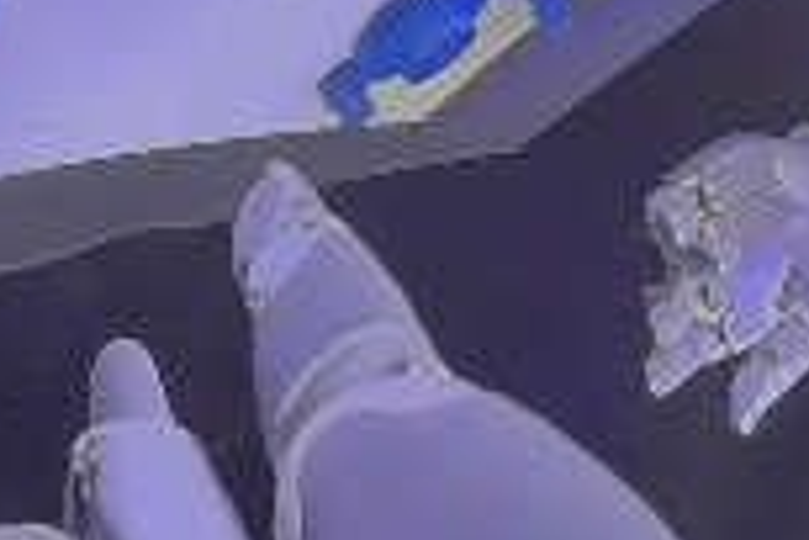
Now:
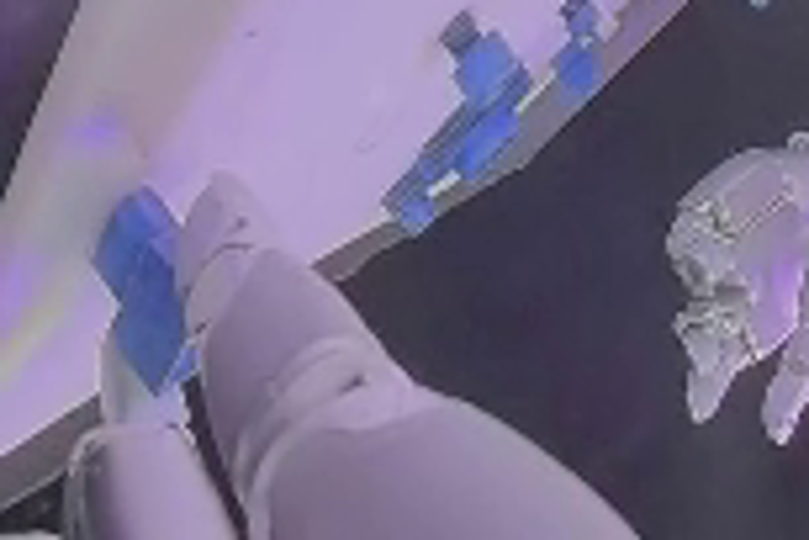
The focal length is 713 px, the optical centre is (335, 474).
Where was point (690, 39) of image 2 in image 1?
[697, 50]
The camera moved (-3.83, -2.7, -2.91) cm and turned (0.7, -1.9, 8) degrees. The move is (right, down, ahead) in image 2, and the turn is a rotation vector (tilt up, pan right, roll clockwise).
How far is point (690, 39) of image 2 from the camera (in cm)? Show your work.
Match in image 1: (697, 50)
Lens distortion: too large to triangulate
Depth by eye ≈ 74.7 cm
